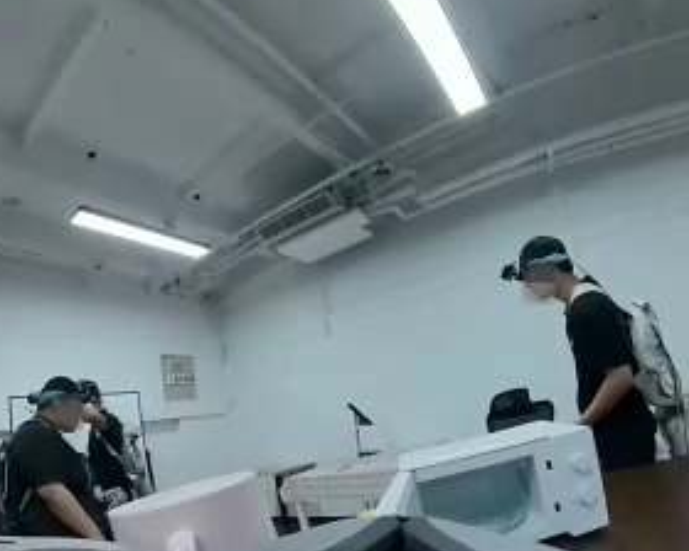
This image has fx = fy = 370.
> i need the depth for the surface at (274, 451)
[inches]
Approx. 160.2in
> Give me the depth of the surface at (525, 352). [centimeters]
Approx. 276.8cm
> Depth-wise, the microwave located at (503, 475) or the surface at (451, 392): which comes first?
The microwave located at (503, 475)
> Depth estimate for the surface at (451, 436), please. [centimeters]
Approx. 296.1cm
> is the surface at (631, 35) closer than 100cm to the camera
Nope
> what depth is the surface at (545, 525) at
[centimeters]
Approx. 64.8cm
